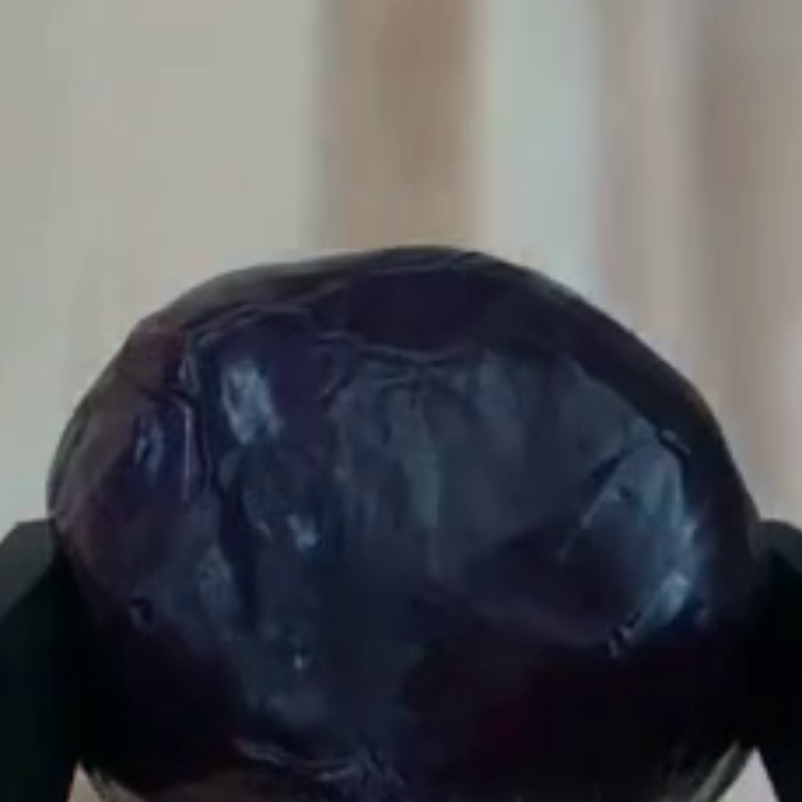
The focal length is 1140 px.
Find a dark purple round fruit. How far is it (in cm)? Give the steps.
Location: (404, 513)
Opposite edges: (94, 645), (757, 552)
Size in pixels = sqrt((757 - 94)**2 + (645 - 552)**2) = 669 px
Physical size ~ 5.3 cm
Depth = focal length * physical size / size in pixels = 1140 * 5.3 / 669 = 9.0 cm
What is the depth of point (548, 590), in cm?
8.5
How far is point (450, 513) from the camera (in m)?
0.086
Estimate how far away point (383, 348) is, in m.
0.092
